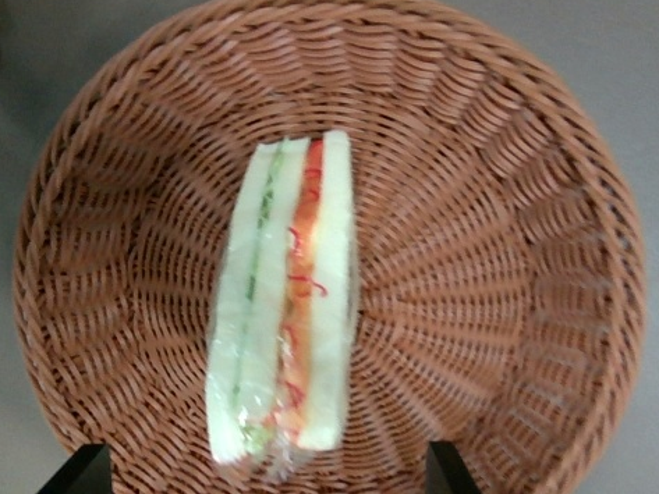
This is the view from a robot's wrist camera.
Along the camera's viewing axis, point (355,400) is 0.296 m out.
The vector from point (107,458) to point (588,148) has a length of 0.213 m.
The distance between the lens and point (49,80) is 0.293 m.
The distance between the lens and point (85,422) is 0.276 m.
